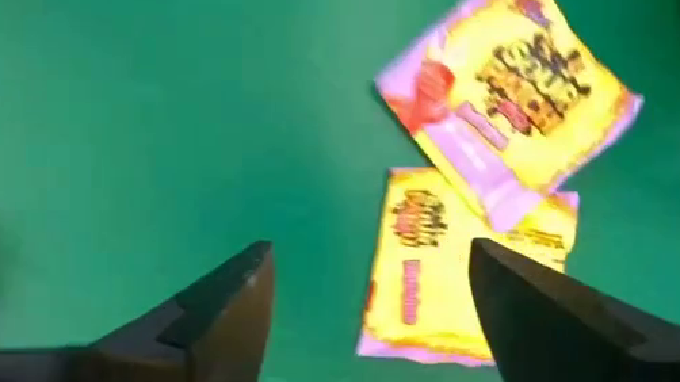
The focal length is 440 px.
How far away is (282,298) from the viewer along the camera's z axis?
17.4cm

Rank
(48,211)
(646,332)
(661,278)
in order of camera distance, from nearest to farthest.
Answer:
(646,332)
(48,211)
(661,278)

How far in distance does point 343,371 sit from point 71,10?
0.179 meters

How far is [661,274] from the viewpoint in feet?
0.615

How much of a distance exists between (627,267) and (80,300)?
224 millimetres

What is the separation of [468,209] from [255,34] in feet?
0.360

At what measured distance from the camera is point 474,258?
10.3 cm

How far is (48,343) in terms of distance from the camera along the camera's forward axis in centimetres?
16.7

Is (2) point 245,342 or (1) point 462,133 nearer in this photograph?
(2) point 245,342

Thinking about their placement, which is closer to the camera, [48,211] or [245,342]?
[245,342]

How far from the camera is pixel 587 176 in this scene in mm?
185

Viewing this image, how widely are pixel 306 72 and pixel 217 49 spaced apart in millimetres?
36

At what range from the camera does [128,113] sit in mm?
169

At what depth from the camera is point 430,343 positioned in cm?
17.6

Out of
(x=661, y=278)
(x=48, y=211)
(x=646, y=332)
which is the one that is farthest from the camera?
(x=661, y=278)

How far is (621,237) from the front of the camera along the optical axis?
186mm

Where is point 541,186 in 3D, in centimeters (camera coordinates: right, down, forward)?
(8.1, -0.2, 17.8)

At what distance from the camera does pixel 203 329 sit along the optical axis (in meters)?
0.063

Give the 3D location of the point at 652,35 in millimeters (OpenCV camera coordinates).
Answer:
(132, -65, 187)

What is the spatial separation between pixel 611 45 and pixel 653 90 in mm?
26

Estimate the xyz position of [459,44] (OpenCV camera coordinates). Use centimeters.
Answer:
(4.8, -5.9, 17.7)

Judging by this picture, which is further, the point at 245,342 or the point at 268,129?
the point at 268,129

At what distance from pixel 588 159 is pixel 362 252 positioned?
10.2 centimetres
